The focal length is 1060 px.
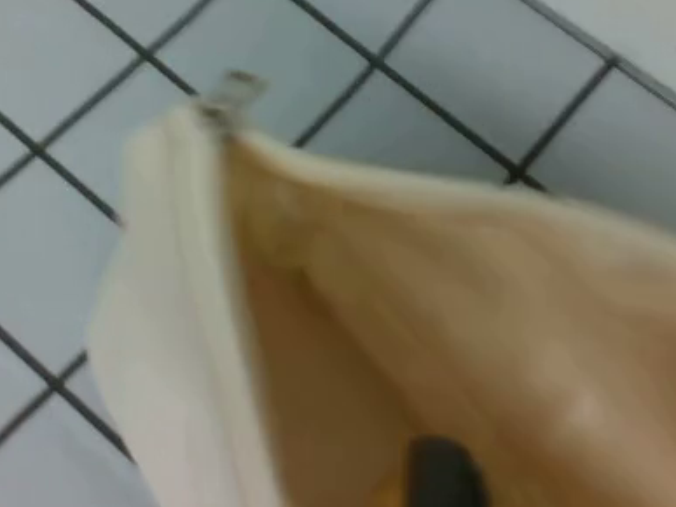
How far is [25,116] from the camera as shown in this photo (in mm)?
289

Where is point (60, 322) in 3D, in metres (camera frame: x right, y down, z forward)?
(-0.071, 0.018, 0.268)

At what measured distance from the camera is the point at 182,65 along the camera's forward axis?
0.30 m

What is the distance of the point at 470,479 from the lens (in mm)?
106

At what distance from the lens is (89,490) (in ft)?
0.83

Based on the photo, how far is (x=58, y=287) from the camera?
27.2 centimetres

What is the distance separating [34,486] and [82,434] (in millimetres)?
16

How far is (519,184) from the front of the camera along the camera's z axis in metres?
0.30

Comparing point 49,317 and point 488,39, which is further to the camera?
point 488,39

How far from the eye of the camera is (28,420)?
259 mm

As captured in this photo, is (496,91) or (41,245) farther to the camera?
(496,91)

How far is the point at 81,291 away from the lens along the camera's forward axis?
272 millimetres

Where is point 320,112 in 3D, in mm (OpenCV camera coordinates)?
(-5, -41, 305)

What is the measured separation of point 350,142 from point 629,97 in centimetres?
8.5

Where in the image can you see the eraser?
(383, 506)

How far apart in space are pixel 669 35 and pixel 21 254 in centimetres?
18.5

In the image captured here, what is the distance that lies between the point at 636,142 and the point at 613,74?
0.02 meters

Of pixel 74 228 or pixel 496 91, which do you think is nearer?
pixel 74 228
